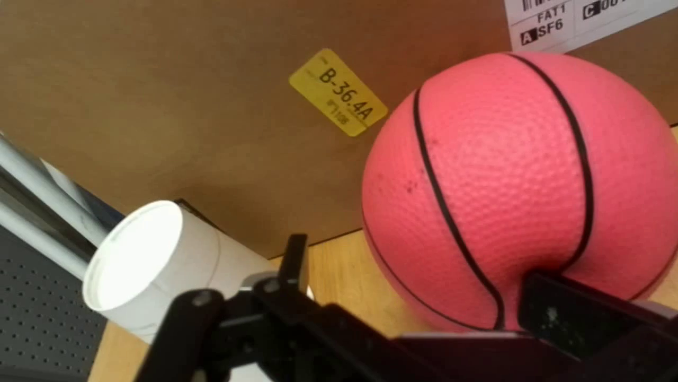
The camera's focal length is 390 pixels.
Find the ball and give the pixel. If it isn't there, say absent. (503, 186)
